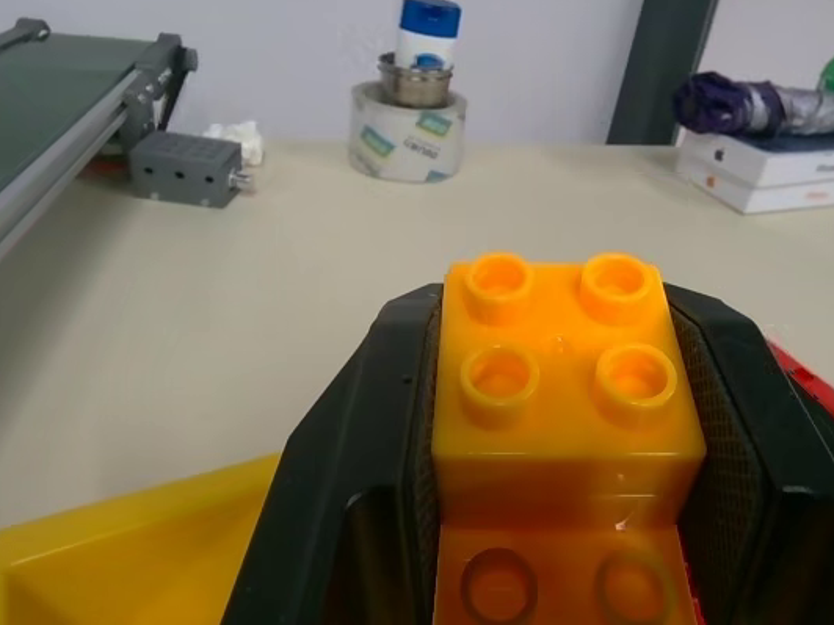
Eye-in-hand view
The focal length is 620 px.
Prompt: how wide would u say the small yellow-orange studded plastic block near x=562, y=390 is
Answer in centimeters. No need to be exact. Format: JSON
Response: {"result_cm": 3}

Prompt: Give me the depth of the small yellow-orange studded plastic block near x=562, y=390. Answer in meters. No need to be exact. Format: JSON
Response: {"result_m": 0.07}

